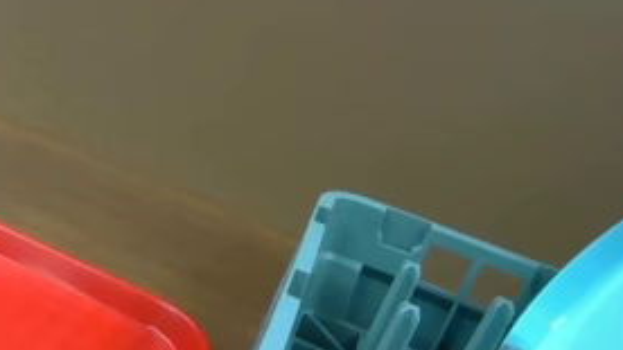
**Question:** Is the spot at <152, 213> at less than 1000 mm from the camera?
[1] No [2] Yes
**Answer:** 2

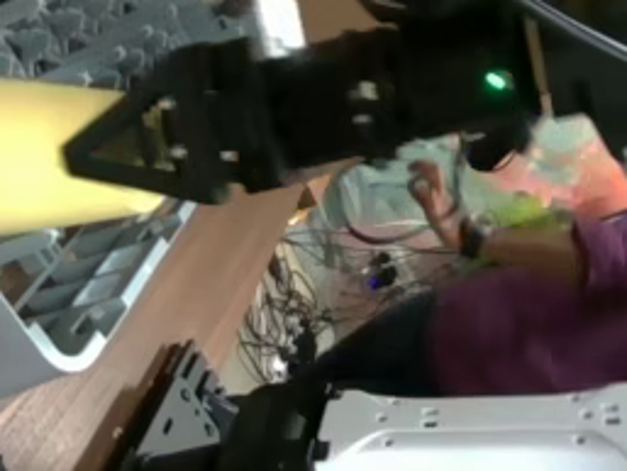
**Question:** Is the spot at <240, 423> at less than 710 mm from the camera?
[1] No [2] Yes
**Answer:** 2

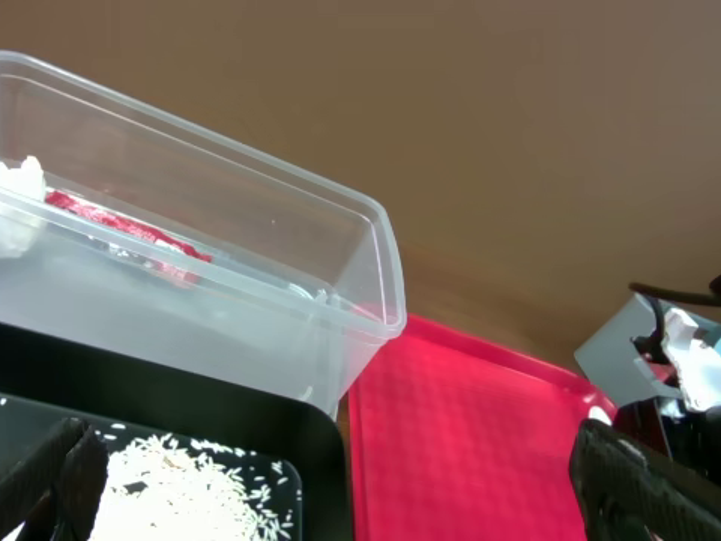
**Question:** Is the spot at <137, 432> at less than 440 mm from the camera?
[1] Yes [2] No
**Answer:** 1

